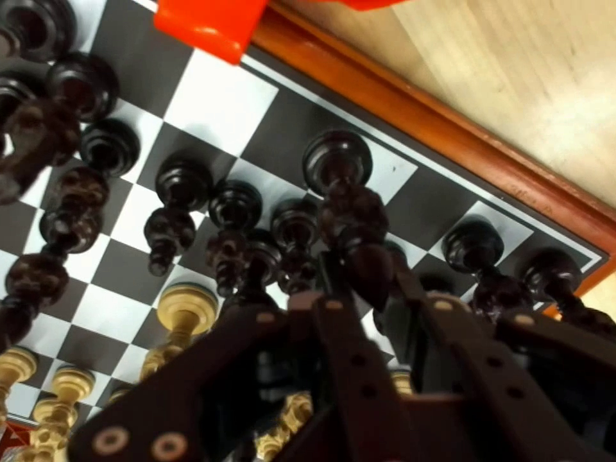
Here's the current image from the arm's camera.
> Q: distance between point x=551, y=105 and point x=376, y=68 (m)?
0.094
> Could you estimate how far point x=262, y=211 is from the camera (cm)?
24.2
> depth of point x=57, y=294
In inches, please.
8.1
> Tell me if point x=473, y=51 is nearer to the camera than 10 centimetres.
No.
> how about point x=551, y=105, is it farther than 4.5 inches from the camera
Yes.
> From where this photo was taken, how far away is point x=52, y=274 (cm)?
20.3
